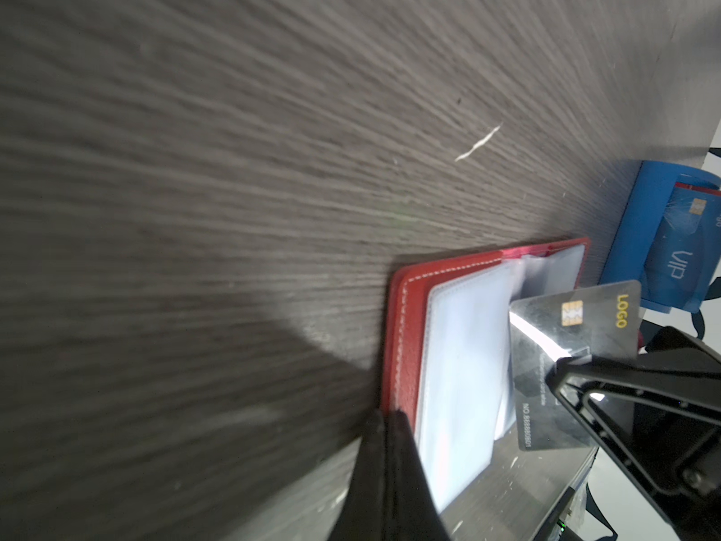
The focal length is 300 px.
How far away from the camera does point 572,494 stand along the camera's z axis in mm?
504

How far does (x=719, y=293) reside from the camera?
1.673ft

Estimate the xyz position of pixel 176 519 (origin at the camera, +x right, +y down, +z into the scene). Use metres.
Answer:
(-0.037, 0.048, 0.065)

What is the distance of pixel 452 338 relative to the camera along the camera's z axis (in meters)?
0.099

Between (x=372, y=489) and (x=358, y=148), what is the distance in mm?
69

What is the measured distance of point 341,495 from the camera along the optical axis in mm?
100

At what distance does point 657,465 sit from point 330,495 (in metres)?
0.144

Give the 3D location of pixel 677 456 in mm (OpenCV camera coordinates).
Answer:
(135, 75, 123)

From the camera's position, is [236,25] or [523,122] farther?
[523,122]

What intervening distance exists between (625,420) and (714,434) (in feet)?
0.094

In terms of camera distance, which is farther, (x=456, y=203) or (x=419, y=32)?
(x=456, y=203)

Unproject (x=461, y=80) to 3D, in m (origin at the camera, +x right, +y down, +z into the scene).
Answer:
(0.027, -0.047, 0.077)

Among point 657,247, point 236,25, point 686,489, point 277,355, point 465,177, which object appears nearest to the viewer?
point 236,25

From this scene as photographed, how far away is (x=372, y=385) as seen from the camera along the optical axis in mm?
93

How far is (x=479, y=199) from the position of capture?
9.9cm

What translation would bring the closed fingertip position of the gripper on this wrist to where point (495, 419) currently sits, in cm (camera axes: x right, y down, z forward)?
(5.6, 1.6, 4.0)

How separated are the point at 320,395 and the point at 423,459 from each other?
4.9cm

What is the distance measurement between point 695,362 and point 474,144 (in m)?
0.145

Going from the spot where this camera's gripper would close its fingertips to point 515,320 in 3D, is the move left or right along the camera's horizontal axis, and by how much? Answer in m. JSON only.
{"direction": "right", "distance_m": 0.059}

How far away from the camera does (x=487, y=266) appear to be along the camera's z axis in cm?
10.5

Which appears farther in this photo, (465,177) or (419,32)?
(465,177)

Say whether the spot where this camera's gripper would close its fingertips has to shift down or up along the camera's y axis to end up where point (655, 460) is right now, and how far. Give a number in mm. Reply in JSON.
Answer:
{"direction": "down", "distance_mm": 31}

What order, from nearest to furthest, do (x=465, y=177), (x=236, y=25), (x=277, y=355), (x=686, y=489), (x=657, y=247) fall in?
(x=236, y=25) < (x=277, y=355) < (x=465, y=177) < (x=686, y=489) < (x=657, y=247)

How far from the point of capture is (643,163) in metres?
0.222

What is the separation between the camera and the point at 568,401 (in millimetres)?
131

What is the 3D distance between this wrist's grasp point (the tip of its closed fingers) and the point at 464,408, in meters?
0.039

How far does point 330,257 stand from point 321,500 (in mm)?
73
